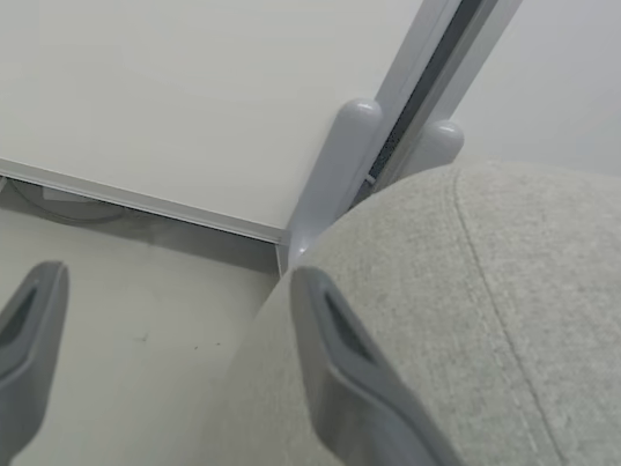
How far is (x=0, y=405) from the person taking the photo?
69 millimetres

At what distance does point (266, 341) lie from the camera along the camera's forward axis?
11.16 inches

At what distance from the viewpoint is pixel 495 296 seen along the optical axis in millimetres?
184

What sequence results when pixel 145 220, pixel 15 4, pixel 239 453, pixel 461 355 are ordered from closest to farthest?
pixel 461 355
pixel 239 453
pixel 15 4
pixel 145 220

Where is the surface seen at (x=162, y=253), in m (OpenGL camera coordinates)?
(-0.171, -0.024, -0.644)

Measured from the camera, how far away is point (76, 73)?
1.624 feet

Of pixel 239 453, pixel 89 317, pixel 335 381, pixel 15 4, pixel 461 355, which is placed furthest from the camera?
pixel 89 317

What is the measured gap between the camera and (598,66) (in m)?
0.544

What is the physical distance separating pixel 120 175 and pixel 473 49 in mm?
346

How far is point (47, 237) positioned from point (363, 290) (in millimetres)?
486

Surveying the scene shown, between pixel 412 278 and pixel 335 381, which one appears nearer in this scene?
pixel 335 381

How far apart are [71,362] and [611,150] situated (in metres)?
0.544

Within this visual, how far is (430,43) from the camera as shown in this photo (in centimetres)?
52.1

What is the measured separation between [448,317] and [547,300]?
0.027 m

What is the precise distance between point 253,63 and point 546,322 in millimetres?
399

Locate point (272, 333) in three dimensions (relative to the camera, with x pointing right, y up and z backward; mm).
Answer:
(-19, -49, -277)

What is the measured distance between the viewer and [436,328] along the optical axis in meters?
0.182

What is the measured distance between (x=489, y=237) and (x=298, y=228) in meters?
0.411

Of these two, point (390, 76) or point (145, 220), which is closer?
point (390, 76)

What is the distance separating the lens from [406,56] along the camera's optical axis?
524mm

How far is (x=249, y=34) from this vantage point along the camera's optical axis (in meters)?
0.494

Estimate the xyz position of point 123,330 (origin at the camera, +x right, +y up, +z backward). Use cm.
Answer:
(-18.4, -9.7, -53.7)

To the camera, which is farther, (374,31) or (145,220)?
(145,220)
